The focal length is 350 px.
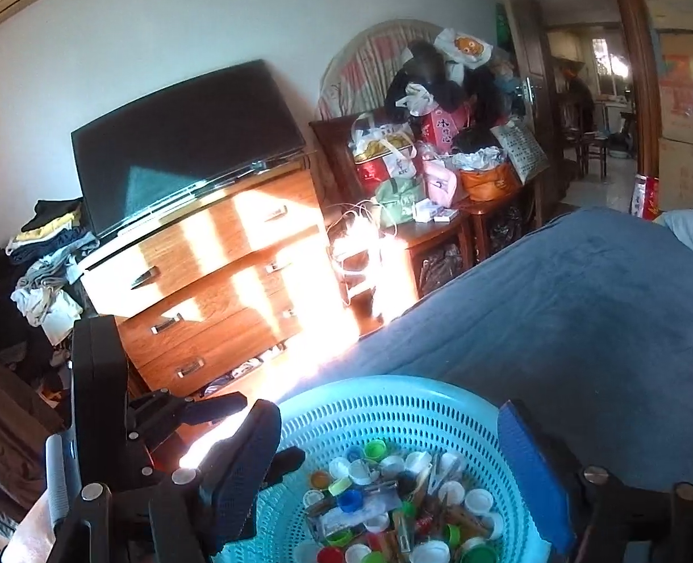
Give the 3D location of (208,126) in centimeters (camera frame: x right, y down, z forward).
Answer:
(-52.1, -57.6, 114.0)

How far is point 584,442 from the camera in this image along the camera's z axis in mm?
342

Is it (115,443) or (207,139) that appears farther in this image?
(207,139)

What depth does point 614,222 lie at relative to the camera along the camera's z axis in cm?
84.8

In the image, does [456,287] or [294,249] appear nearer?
[456,287]

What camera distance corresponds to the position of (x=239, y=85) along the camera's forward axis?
121.1 cm

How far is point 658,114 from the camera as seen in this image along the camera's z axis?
3.010ft

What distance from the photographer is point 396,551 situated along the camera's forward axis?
0.264 meters

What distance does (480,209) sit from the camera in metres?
1.452

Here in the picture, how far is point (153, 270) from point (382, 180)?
95.4cm

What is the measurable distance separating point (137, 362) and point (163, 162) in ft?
2.217

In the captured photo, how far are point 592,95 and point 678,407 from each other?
5.047m

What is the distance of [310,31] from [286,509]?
174.3 cm

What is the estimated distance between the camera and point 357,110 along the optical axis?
59.70 inches

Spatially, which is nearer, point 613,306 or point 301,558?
point 301,558

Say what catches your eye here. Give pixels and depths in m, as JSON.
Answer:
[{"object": "dark television", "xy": [185, 137], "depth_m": 1.104}, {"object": "wooden dresser", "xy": [219, 279], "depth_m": 1.044}]

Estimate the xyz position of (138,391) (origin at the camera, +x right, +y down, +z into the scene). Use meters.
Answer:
(-0.717, 0.348, 0.995)

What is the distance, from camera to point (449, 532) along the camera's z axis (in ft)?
0.886
